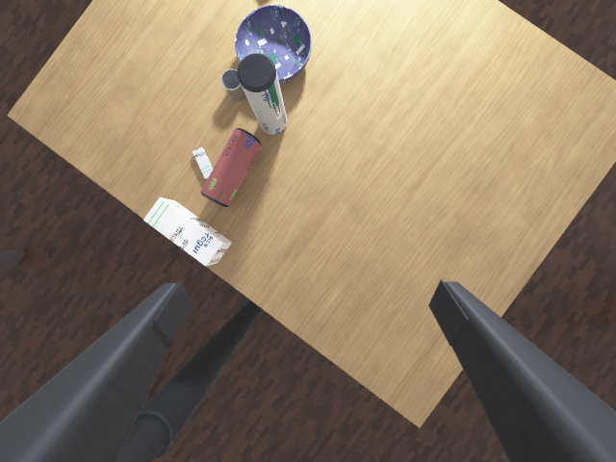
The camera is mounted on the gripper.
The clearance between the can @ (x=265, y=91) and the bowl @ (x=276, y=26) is 2.9 centimetres.
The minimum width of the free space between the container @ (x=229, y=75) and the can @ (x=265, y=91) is 4.5 centimetres.
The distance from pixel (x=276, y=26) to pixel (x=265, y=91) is 23.1 centimetres.
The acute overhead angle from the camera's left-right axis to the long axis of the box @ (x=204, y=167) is 64°.
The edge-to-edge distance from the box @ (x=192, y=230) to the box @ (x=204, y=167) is 6.8 centimetres.
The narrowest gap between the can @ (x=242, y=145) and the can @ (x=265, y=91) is 2.7 centimetres.
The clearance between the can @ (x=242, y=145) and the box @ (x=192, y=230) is 4.4 centimetres.
